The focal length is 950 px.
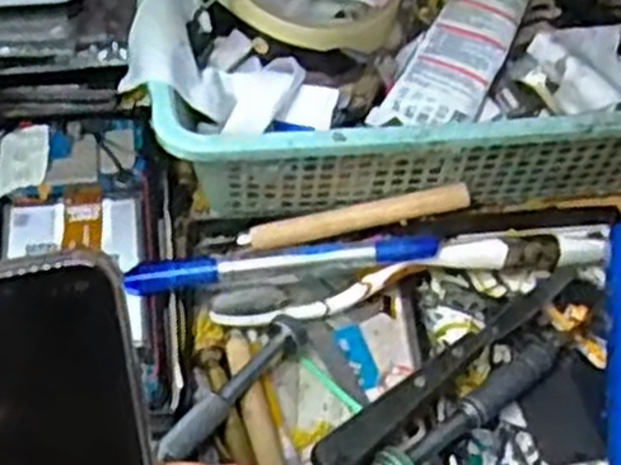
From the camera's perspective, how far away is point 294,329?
397 mm

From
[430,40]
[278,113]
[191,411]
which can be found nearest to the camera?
[191,411]

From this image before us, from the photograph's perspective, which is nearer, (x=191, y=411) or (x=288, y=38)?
(x=191, y=411)

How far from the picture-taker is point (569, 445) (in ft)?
1.255

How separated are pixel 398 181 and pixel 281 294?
0.075 m

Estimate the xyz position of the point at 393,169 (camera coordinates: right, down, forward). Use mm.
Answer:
(37, -28, 423)

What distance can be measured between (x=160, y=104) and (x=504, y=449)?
0.199 metres

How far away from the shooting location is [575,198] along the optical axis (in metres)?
0.462

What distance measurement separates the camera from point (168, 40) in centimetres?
43.1

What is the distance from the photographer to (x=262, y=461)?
1.194 feet

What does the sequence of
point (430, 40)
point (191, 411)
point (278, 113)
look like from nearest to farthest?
point (191, 411), point (278, 113), point (430, 40)

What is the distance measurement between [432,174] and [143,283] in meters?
0.137

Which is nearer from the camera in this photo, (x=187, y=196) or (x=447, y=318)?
(x=447, y=318)

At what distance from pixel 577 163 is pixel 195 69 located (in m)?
0.179

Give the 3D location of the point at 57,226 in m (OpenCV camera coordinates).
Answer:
(-0.111, -0.002, 0.413)

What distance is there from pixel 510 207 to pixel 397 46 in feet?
0.315

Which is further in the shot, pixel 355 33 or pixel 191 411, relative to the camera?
pixel 355 33

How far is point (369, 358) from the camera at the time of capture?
40.7 cm

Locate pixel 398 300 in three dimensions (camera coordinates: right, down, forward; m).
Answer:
(0.039, 0.030, 0.424)

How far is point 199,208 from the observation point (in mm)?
462

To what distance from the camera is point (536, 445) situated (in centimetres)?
38.2

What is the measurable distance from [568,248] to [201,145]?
16.4cm

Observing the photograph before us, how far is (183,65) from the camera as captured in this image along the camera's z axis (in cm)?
42.8
